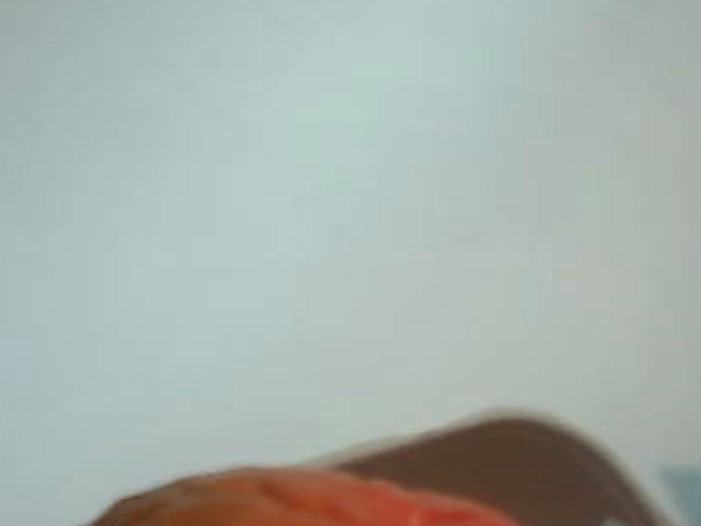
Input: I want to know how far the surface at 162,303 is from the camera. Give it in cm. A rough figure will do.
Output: 30
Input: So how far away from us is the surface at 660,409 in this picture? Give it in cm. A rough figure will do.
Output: 32
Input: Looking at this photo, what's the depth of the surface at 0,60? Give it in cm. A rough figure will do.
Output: 35
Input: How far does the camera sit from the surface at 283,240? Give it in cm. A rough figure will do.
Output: 33
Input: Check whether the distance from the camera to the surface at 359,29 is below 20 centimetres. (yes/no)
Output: no
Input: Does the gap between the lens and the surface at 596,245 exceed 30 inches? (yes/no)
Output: no
